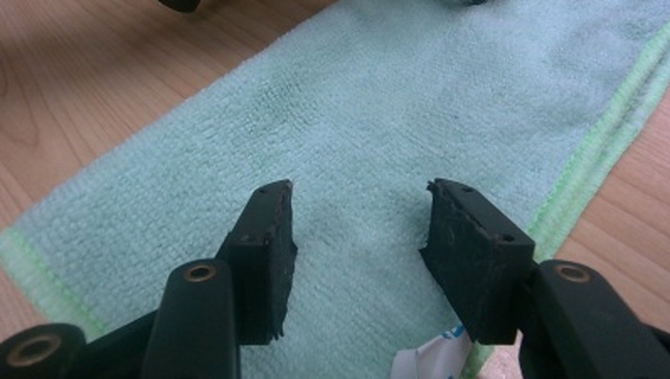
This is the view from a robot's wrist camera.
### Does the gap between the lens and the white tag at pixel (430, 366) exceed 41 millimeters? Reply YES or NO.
YES

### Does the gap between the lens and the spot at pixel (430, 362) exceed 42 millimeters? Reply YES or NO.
YES

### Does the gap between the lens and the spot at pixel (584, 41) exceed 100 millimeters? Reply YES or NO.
YES

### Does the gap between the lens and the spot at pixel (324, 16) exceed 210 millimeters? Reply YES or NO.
NO

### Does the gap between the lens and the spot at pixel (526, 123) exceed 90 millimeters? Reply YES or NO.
YES

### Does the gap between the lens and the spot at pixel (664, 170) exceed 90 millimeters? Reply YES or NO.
YES

